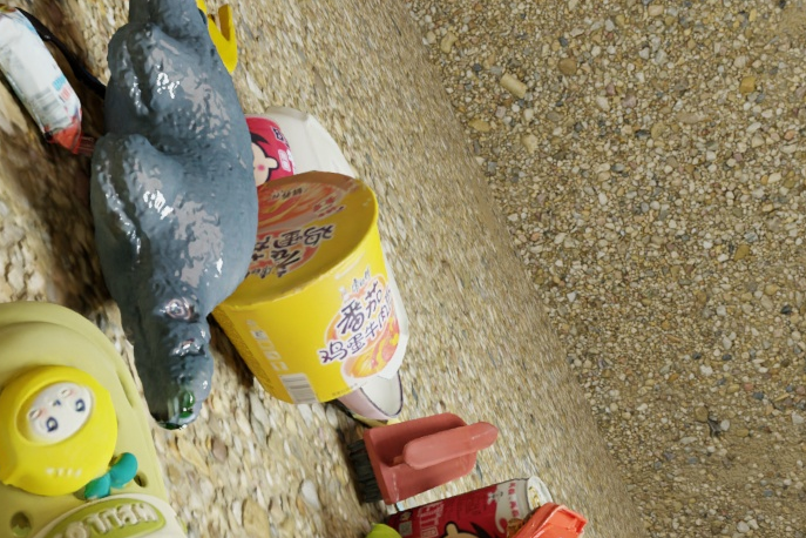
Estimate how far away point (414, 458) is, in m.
0.88
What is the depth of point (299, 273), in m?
0.68
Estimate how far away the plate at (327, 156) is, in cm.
91.5
